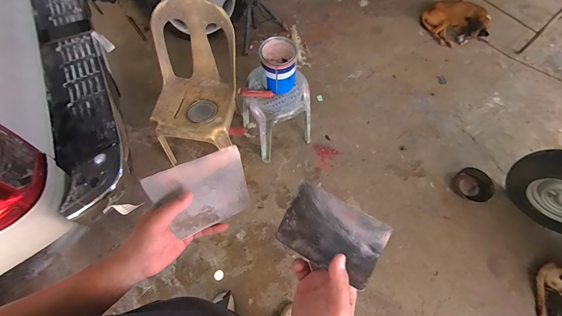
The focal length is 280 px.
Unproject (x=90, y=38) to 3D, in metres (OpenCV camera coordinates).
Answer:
(-0.697, -0.439, 1.006)

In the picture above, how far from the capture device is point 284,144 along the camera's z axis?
1.77 m

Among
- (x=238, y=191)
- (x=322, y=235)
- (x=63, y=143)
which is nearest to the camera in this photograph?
(x=322, y=235)

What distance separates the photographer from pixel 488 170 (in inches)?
65.78

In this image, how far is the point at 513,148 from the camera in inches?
71.37

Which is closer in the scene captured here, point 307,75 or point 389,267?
point 389,267

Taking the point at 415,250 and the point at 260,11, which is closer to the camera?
the point at 415,250

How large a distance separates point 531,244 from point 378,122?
1.03 meters

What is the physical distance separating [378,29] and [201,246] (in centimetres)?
208.2

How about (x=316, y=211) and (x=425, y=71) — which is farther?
(x=425, y=71)

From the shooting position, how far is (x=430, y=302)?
1.38m

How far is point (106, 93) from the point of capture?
878 mm

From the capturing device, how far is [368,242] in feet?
1.23

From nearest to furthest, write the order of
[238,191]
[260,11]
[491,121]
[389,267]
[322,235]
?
1. [322,235]
2. [238,191]
3. [389,267]
4. [491,121]
5. [260,11]

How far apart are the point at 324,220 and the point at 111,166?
2.067 ft

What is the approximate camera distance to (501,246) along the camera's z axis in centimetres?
148.1

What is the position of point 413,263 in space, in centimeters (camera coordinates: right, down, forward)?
(68.2, 54.1, 143.4)

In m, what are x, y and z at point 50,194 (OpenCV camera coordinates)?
(-0.551, 0.086, 0.667)

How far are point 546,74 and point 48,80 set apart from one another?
295.1 cm

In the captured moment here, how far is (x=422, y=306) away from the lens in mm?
1375

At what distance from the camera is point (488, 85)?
198.5 centimetres

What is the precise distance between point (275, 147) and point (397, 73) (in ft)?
3.60

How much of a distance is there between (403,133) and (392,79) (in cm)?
50.5
